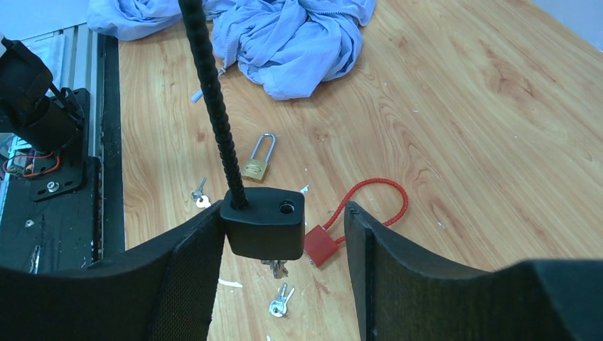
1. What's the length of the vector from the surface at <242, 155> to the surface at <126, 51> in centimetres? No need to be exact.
~35 centimeters
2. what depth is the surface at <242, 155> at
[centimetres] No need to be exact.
~41 centimeters
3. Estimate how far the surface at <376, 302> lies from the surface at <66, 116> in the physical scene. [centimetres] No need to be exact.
~51 centimeters
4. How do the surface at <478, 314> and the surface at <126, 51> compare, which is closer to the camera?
the surface at <478, 314>
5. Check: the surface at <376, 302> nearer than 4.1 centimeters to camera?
no
